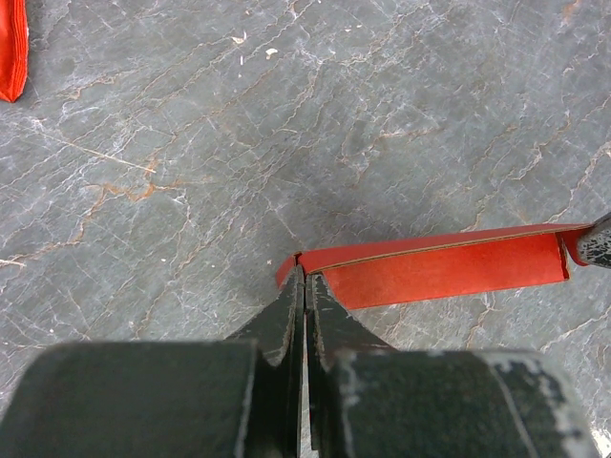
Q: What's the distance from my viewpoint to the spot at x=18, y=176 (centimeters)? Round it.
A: 22
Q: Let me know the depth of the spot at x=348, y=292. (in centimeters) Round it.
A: 16
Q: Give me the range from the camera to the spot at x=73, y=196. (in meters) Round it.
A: 0.22
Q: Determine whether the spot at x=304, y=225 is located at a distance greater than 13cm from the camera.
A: Yes.
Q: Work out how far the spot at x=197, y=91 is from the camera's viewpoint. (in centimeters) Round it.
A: 25
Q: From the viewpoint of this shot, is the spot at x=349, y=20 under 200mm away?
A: No.
